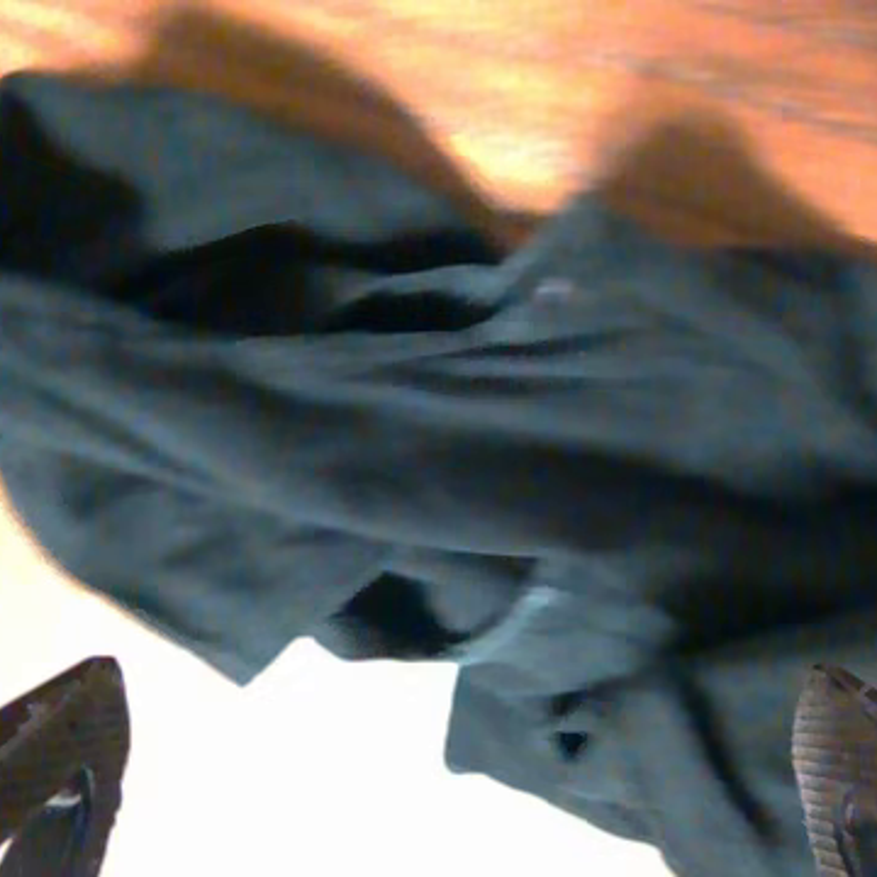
(1) you're the gripper. is the black garment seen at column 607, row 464 less than 0.04 m from your fingertips?
Solution: No.
